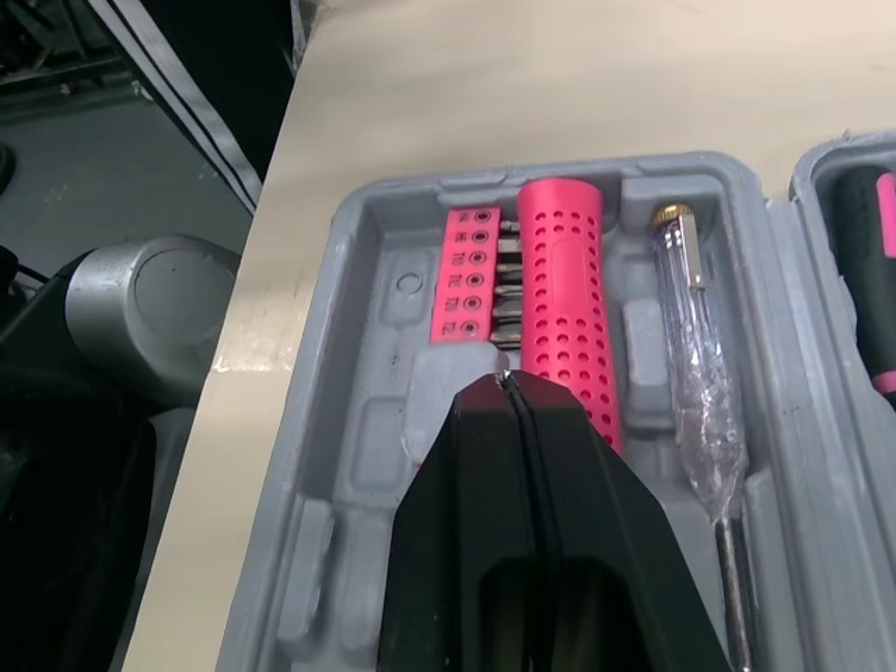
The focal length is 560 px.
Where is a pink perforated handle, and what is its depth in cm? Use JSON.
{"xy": [566, 329], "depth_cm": 13.7}
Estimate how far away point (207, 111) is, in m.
0.789
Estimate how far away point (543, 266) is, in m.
0.149
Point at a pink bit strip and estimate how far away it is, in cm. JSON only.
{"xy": [473, 273], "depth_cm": 15.8}
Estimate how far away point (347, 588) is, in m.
0.128
